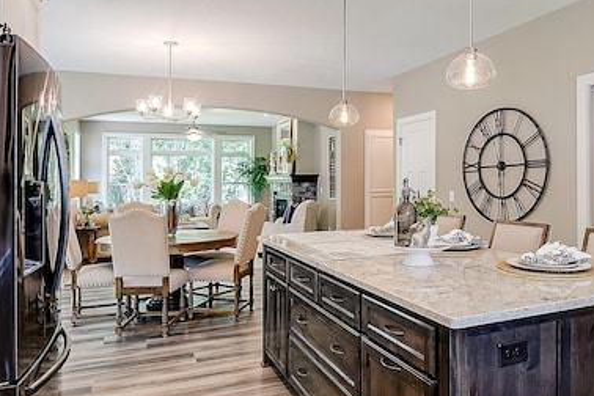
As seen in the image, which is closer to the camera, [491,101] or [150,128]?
[491,101]

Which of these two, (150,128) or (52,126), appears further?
(150,128)

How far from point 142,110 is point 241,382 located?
371 centimetres

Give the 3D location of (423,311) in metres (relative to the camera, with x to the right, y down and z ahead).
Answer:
(0.39, 0.35, 1.42)

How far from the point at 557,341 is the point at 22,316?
1707 millimetres

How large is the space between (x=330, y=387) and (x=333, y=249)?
730 millimetres

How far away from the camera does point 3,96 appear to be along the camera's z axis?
1.50 meters

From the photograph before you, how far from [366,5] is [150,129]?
855 centimetres

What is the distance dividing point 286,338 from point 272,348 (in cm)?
33

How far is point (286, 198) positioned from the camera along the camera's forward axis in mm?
10005

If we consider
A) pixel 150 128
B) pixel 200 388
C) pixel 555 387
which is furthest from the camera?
pixel 150 128

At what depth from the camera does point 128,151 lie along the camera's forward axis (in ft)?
37.5

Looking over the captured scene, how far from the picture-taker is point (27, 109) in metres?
1.63

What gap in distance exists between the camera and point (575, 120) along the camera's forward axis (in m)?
3.63

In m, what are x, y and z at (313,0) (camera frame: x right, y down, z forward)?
(0.15, -1.59, 3.81)

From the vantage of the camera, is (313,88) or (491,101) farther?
(313,88)

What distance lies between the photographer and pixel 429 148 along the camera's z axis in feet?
18.4

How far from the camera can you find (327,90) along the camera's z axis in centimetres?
721

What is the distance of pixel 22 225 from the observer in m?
1.60

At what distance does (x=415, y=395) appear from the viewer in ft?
4.91

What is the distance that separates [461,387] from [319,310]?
39.7 inches

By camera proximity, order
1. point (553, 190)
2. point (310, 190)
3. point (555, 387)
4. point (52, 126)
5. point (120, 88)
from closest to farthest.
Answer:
point (555, 387)
point (52, 126)
point (553, 190)
point (120, 88)
point (310, 190)

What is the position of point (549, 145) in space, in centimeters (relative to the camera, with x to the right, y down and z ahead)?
(217, -45, 389)
